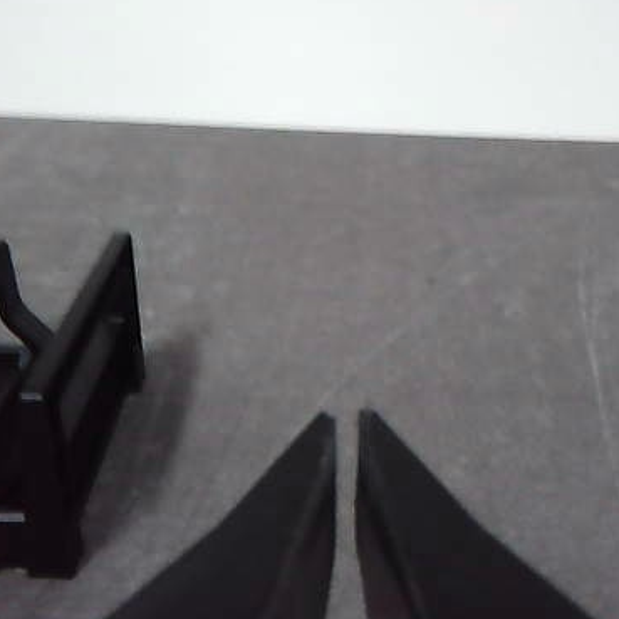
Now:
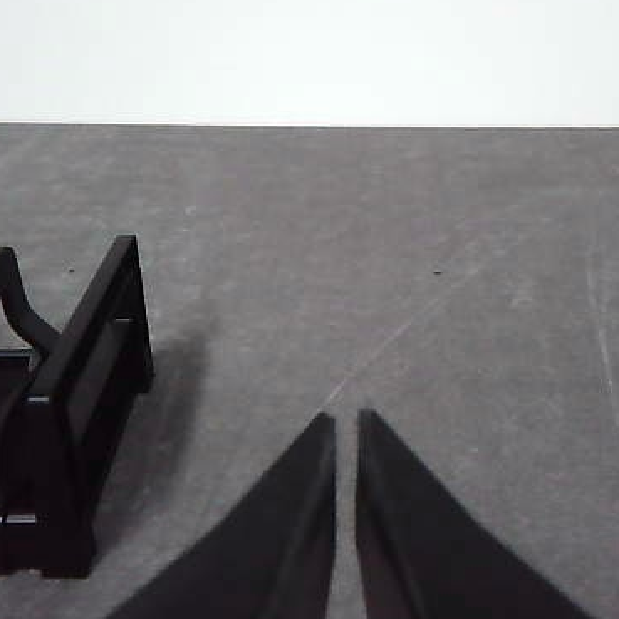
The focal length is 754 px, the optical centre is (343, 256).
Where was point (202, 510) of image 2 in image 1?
[190, 513]
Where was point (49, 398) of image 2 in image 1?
[41, 396]
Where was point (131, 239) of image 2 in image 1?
[127, 236]
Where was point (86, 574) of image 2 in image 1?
[72, 574]
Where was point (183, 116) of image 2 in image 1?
[180, 115]
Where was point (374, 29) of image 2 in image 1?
[374, 35]
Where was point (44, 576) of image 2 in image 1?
[30, 575]
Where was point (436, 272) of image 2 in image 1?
[429, 280]
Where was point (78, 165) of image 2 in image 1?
[72, 160]
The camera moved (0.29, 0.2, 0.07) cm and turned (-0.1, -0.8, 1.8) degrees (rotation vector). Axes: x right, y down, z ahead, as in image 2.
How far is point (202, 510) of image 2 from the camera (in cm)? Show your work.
In image 1: (190, 513)
Lens distortion: small
With the camera's turn undone = (190, 513) rotated by (0.1, 0.8, -1.8) degrees = (209, 515)
Shift in x = 209 − 202 = 7 px, too small to triangulate
Depth by eye ≈ 29.5 cm
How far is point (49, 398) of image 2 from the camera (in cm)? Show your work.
In image 1: (41, 396)
Lens distortion: small
With the camera's turn undone = (41, 396) rotated by (0.1, 0.8, -1.8) degrees = (58, 403)
Shift in x = 58 − 49 = 9 px, too small to triangulate
Depth by eye ≈ 23.8 cm
